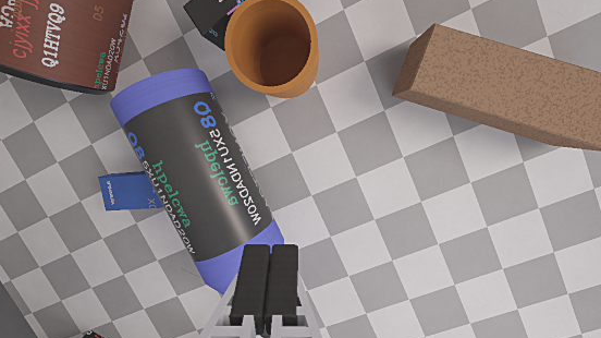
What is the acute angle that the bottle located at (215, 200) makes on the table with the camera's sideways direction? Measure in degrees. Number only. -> 66
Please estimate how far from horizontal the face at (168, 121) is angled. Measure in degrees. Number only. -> 19
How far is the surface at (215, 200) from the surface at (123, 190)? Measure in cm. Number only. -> 9.9
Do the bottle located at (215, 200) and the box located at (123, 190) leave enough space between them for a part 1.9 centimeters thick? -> no
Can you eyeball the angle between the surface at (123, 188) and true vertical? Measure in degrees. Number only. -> 90
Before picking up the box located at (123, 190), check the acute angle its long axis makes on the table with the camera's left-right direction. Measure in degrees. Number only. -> 5
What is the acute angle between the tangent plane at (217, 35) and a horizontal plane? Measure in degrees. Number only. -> 90
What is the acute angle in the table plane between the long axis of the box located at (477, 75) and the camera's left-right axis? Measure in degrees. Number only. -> 17
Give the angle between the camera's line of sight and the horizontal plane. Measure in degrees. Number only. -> 79
